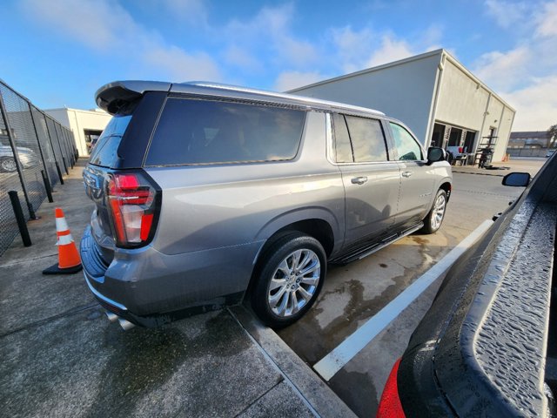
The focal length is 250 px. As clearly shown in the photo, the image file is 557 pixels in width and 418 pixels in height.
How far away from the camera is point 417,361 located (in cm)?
60

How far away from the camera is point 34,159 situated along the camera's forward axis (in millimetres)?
6086

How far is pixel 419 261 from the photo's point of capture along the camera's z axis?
142 inches

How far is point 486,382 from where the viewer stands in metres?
0.46

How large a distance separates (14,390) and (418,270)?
155 inches

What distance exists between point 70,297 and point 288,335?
219cm

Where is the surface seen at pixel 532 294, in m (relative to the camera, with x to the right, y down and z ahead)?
(0.76, 0.26, 0.76)

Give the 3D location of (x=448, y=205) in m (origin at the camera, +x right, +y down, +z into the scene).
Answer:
(4.67, -0.11, 7.00)

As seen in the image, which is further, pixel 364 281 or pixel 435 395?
pixel 364 281

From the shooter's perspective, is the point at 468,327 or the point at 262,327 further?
the point at 262,327

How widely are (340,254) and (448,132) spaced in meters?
19.9

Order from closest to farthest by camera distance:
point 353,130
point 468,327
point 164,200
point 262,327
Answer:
point 468,327, point 164,200, point 262,327, point 353,130

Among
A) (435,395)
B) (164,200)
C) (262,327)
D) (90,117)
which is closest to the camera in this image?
(435,395)

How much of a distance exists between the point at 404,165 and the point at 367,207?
106 centimetres

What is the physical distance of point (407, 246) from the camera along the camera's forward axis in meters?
4.11

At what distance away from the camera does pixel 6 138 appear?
4.39m

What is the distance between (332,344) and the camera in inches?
84.8

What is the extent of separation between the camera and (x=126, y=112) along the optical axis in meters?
1.72

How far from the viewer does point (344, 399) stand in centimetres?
169

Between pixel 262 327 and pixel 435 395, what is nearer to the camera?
pixel 435 395

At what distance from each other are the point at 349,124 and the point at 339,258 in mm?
1433

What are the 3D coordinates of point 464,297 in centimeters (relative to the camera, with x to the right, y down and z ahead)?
(56, 26, 76)

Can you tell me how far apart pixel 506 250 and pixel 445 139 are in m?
20.7
